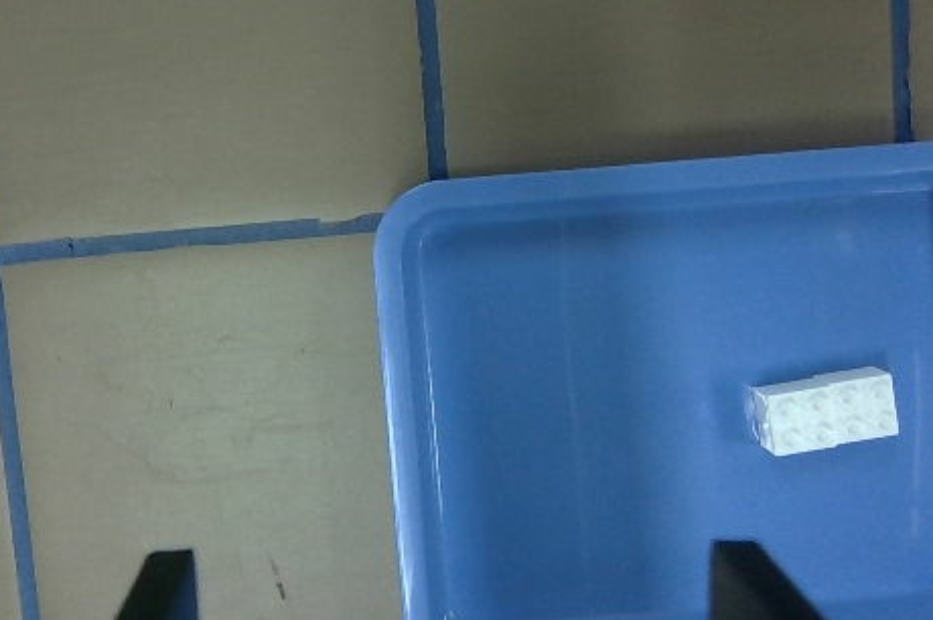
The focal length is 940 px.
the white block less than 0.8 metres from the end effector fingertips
yes

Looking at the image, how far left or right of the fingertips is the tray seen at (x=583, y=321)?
right by 0.094 metres

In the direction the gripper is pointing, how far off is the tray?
0.332 metres

